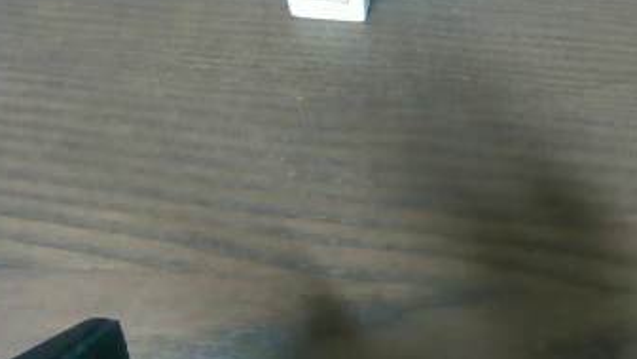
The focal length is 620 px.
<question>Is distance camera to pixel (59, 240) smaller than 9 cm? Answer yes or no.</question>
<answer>no</answer>
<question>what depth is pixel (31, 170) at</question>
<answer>22.1 cm</answer>
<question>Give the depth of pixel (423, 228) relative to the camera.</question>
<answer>19.6 cm</answer>
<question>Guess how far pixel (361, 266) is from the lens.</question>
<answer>19.3 cm</answer>
